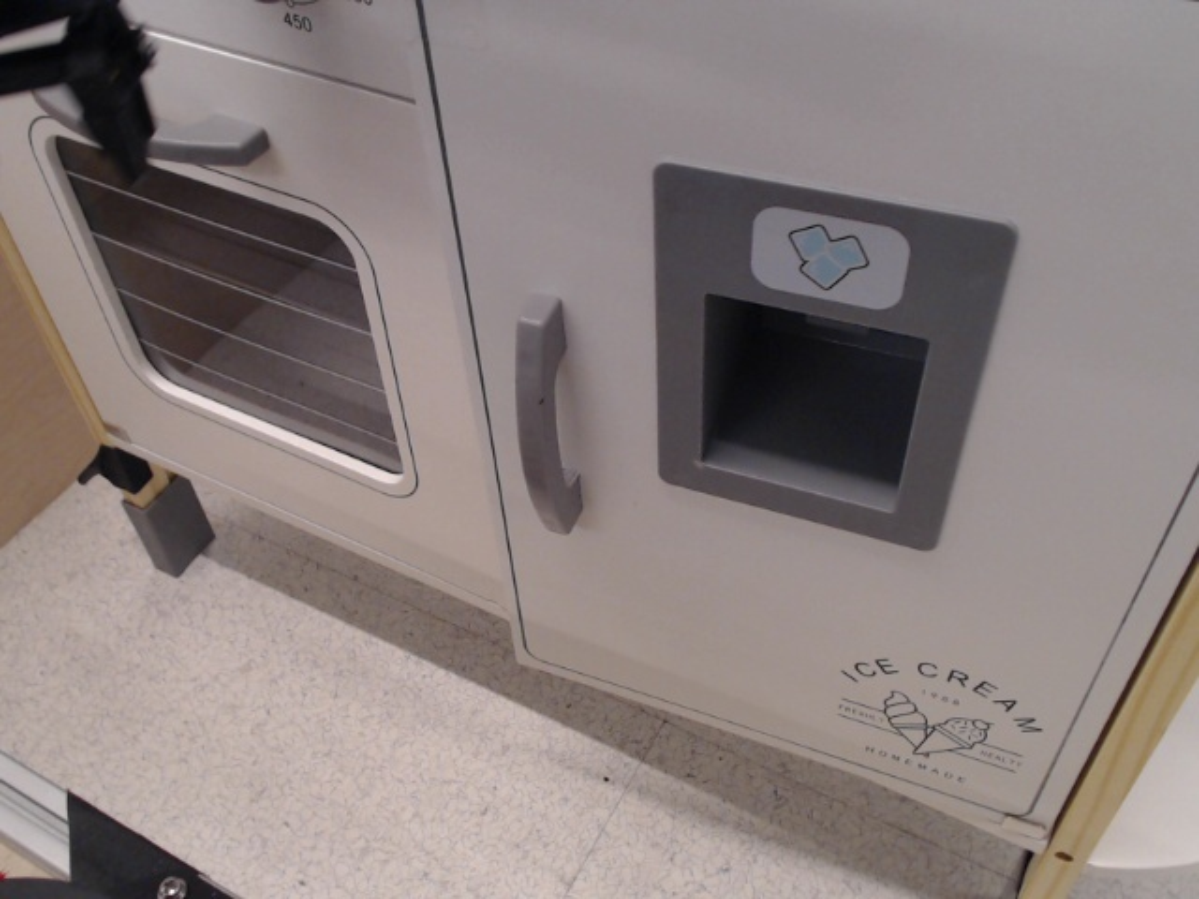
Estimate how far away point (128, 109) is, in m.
0.352
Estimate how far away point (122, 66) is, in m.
0.348
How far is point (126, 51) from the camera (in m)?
0.343
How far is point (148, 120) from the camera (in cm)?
38.4
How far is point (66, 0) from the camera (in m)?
0.329
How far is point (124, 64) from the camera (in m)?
0.347
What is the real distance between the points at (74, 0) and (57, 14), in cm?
0.6
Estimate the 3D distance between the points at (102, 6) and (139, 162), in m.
0.055
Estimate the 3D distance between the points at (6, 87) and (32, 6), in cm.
3.3
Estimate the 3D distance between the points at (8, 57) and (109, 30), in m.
0.036
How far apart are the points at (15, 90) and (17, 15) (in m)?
0.031
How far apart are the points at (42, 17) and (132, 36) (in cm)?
2.6
